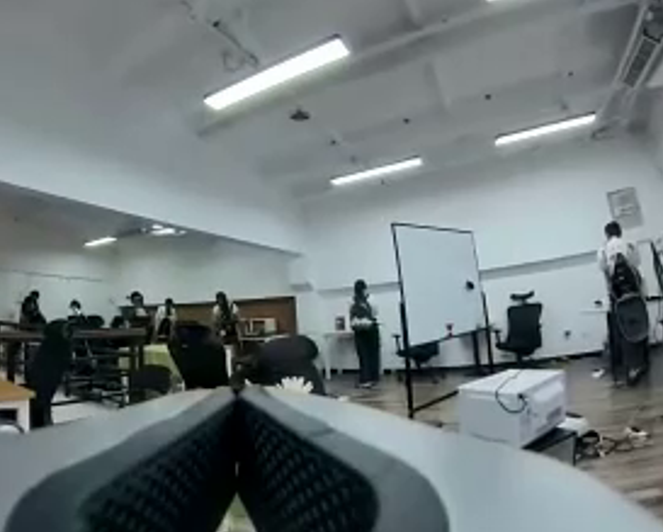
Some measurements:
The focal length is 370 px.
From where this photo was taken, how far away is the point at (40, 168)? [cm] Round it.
243 centimeters
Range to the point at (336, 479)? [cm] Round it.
8 centimeters
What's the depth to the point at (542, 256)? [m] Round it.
4.97 meters
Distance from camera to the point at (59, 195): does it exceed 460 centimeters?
nope
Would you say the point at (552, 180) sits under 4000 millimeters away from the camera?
nope
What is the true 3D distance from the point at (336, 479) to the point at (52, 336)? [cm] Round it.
281 centimeters
